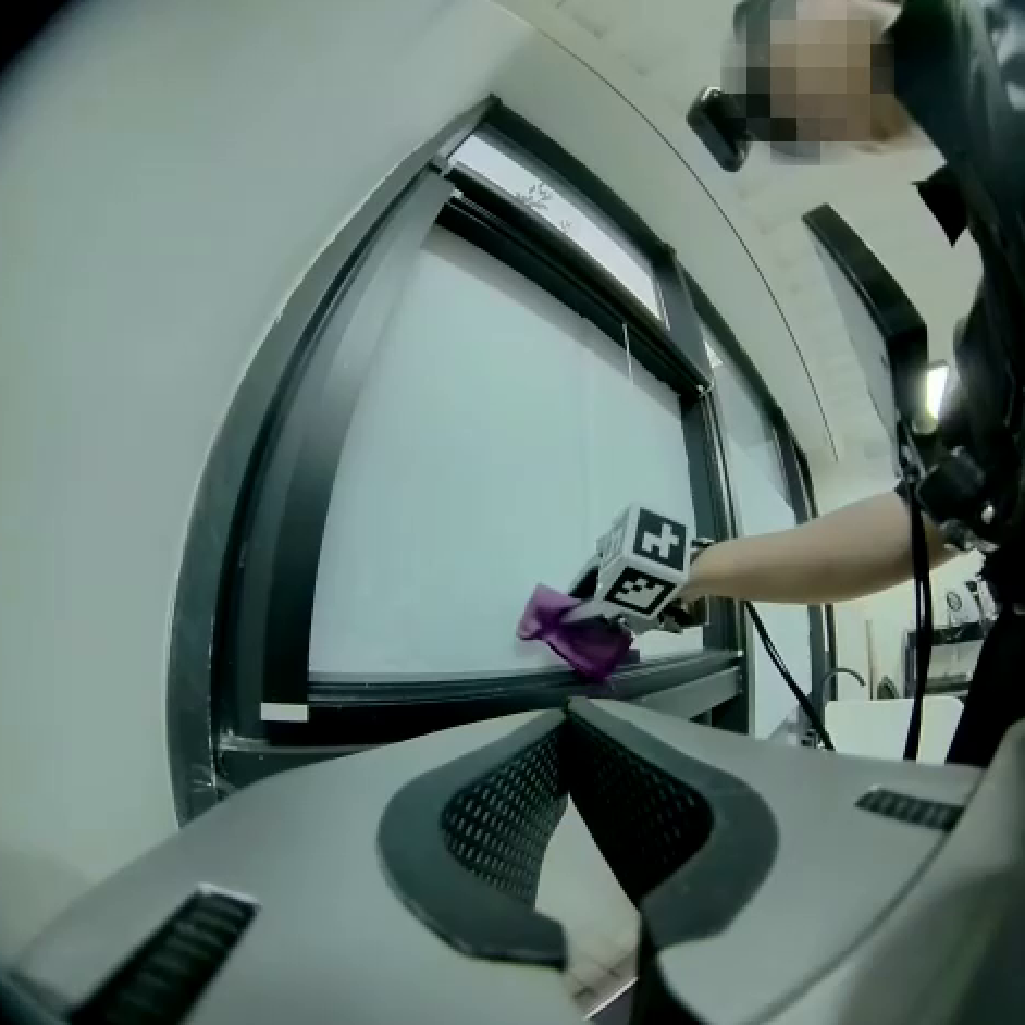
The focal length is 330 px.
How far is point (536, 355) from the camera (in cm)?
54.1
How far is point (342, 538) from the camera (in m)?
0.30
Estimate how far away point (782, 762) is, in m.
0.06
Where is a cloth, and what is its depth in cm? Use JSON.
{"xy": [571, 630], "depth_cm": 39.3}
